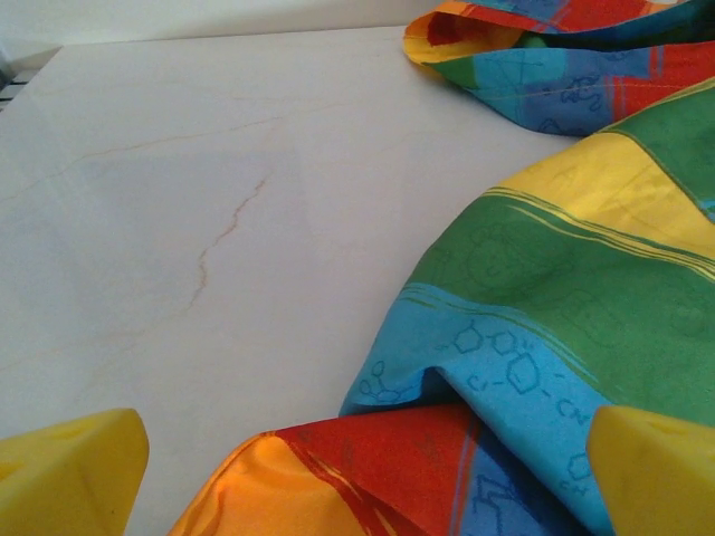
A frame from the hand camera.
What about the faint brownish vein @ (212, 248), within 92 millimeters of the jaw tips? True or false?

false

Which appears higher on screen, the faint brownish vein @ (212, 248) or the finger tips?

the faint brownish vein @ (212, 248)

